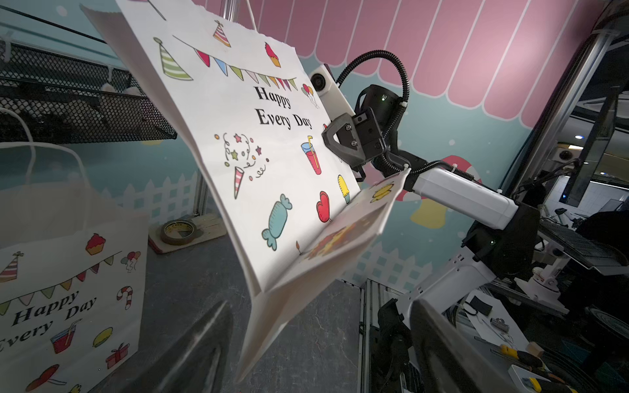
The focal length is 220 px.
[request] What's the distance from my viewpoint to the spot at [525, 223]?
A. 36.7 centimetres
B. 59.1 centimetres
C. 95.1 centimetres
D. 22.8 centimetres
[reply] A
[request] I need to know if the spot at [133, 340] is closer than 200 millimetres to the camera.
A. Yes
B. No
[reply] B
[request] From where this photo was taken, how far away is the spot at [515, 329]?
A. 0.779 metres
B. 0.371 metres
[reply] A
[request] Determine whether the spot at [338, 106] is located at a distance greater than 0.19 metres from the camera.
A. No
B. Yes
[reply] B
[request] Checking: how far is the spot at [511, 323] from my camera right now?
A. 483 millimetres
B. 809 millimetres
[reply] B
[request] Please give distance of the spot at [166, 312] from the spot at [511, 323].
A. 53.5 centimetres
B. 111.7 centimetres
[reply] B
